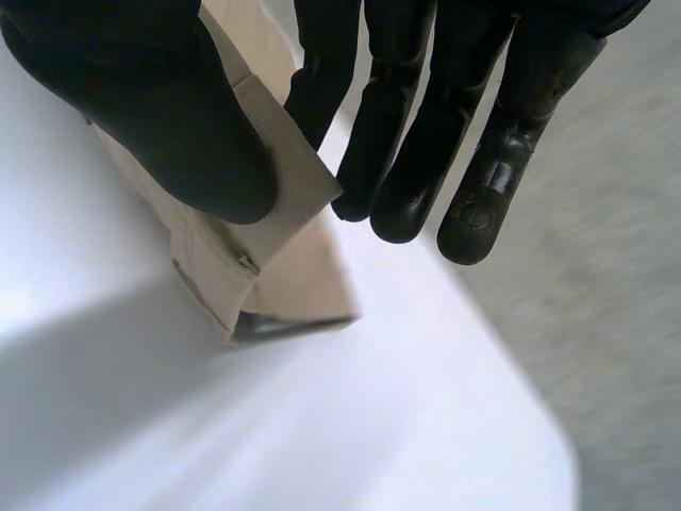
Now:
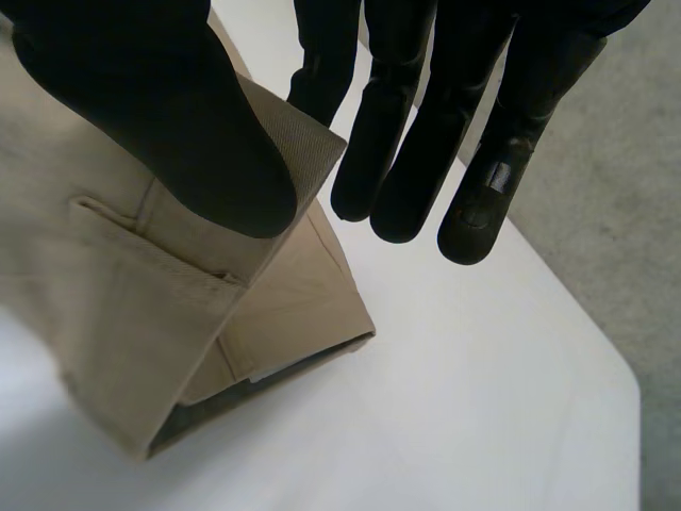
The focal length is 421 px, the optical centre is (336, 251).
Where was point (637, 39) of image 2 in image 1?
[596, 109]
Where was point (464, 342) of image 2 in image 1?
[396, 460]
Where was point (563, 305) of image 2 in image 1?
[506, 377]
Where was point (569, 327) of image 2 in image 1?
[512, 405]
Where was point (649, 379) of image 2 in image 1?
[587, 454]
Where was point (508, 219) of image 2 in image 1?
[454, 280]
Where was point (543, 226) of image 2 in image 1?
[490, 289]
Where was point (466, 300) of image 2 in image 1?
[402, 399]
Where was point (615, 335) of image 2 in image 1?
[556, 407]
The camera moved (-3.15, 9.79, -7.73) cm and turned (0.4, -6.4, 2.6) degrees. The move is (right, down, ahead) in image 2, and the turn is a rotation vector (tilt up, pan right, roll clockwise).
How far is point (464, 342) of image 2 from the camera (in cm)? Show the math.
Same point in image 1: (396, 460)
Lens distortion: small
Without the rotation = (396, 460) rotated by (-0.4, 6.4, -2.6) degrees = (455, 465)
Parallax in y = 465 - 342 = 123 px
Pixels from centre = 465 - 251 = 214 px
Depth = (focal length × move down - pixels from centre × move ahead) / parallax = (421 × 9.79 - 214 × (-7.73)) / 123 = (4121.59 - (-1654.22)) / 123 = 5775.81 / 123 = 47.0 cm
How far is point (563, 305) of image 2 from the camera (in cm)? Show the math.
Same point in image 1: (506, 377)
Lens distortion: small
Without the rotation = (506, 377) rotated by (-0.4, 6.4, -2.6) degrees = (570, 378)
Parallax in y = 378 - 305 = 73 px
Pixels from centre = 378 - 251 = 127 px
Depth = (focal length × move down - pixels from centre × move ahead) / parallax = (421 × 9.79 - 127 × (-7.73)) / 73 = (4121.59 - (-981.71)) / 73 = 5103.3 / 73 = 69.9 cm
